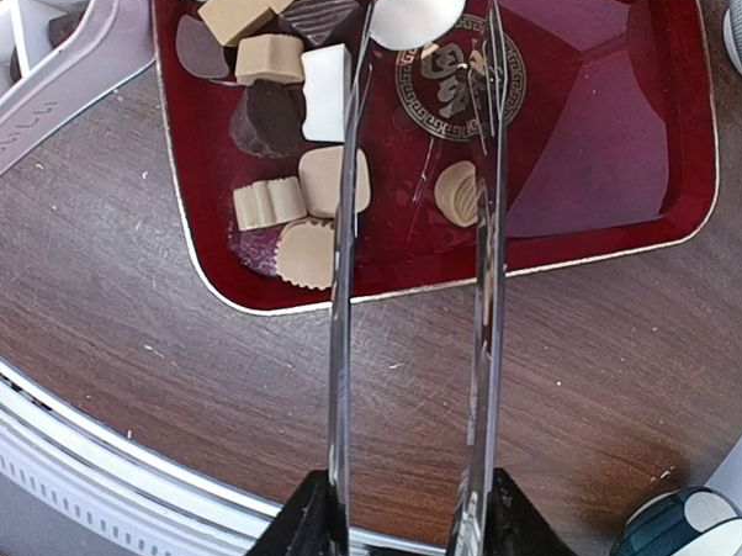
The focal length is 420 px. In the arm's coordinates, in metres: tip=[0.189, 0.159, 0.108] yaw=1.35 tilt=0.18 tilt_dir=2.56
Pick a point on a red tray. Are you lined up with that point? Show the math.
Red tray: pixel (614, 138)
Where the gripper would land: (391, 330)
Offset right in the picture ~ 0.105 m
Offset up in the picture ~ 0.088 m
Picture right, in the arm's axes = (cos(yaw), sin(yaw)) = (cos(1.35), sin(1.35)) = (0.219, 0.976)
Picture up, in the arm's axes = (-sin(yaw), cos(yaw)) = (-0.976, 0.219)
Move = offset right * picture right + offset up * picture up = 0.105 * (0.219, 0.976) + 0.088 * (-0.976, 0.219) = (-0.063, 0.122) m
Goal = tip + move = (0.189, 0.159) + (-0.063, 0.122) = (0.126, 0.281) m
Length of the move = sqrt((-0.063)**2 + 0.122**2) = 0.137 m
Lined up (within 0.02 m)? 0.137 >= 0.02, so no
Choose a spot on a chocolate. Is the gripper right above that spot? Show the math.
Chocolate: pixel (264, 125)
Where the gripper would land: (391, 330)
Offset right in the picture ~ -0.044 m
Offset up in the picture ~ 0.091 m
Picture right, in the arm's axes = (cos(yaw), sin(yaw)) = (cos(1.35), sin(1.35)) = (0.219, 0.976)
Picture up, in the arm's axes = (-sin(yaw), cos(yaw)) = (-0.976, 0.219)
Move = offset right * picture right + offset up * picture up = -0.044 * (0.219, 0.976) + 0.091 * (-0.976, 0.219) = (-0.098, -0.023) m
Goal = tip + move = (0.189, 0.159) + (-0.098, -0.023) = (0.091, 0.136) m
Length of the move = sqrt((-0.098)**2 + (-0.023)**2) = 0.101 m
Lined up (within 0.02 m)? 0.101 >= 0.02, so no
